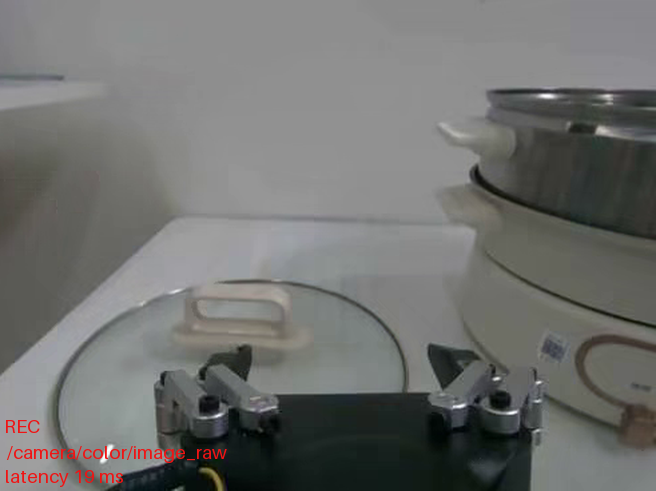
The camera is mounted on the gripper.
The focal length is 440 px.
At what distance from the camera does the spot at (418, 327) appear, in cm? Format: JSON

{"estimate_cm": 43.7}

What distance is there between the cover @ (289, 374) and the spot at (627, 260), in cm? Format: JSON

{"estimate_cm": 25.5}

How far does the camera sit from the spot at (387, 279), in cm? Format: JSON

{"estimate_cm": 53.1}

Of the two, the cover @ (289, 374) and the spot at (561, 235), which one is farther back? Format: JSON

{"estimate": "cover @ (289, 374)"}

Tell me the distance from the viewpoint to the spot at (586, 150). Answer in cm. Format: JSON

{"estimate_cm": 27.1}

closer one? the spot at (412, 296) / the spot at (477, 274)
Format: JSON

{"estimate": "spot at (477, 274)"}

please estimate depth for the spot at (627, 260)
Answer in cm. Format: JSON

{"estimate_cm": 27.1}

